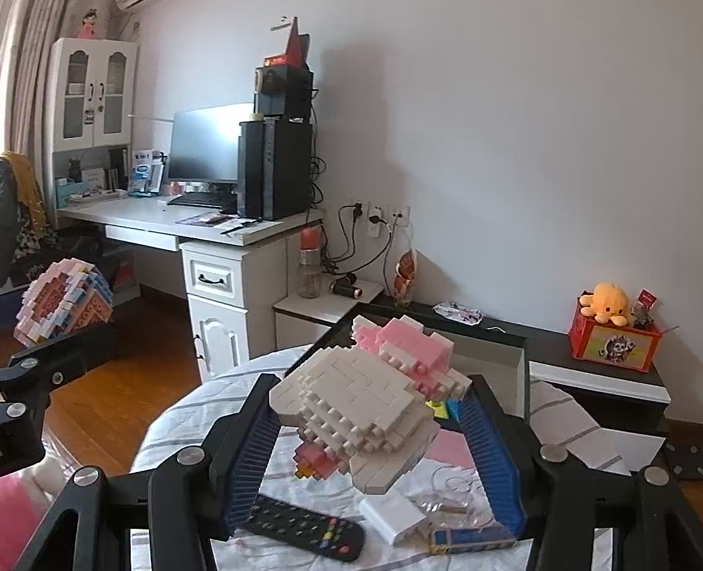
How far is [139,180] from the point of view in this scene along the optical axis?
1.938 meters

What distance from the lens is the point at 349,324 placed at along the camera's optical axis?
0.553 m

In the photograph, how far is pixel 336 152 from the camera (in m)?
1.486

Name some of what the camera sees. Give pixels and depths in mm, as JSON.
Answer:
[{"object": "black remote", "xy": [309, 529], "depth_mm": 269}, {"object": "orange plush", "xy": [612, 300], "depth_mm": 1035}, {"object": "white desk", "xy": [218, 230], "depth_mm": 1187}, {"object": "white block", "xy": [395, 517], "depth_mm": 278}]

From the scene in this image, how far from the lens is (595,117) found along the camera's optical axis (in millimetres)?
1049

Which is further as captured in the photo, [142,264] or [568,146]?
[142,264]

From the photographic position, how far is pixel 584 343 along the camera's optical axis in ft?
3.612

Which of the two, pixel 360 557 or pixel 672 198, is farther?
pixel 672 198

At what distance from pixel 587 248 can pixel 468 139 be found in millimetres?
601

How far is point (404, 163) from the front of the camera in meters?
1.389

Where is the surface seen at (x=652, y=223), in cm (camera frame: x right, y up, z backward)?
(111.2, 23.3, -105.8)

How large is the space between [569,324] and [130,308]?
2.430 metres

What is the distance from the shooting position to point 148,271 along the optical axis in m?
2.255

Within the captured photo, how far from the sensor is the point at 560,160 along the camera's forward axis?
1.152 m

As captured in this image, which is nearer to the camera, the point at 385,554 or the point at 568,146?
the point at 385,554

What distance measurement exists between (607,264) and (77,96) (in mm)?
2768

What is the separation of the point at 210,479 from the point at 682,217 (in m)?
1.601

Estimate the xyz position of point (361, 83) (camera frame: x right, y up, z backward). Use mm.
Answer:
(32, 808, -1359)
